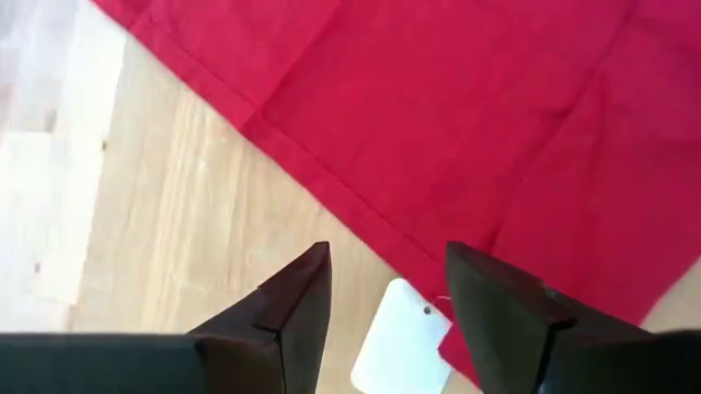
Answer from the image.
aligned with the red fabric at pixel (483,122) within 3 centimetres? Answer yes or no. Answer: no
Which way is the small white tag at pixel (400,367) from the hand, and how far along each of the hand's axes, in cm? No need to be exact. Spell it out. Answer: one centimetre to the right, then six centimetres down, then two centimetres forward
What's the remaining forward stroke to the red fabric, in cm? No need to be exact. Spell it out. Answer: six centimetres
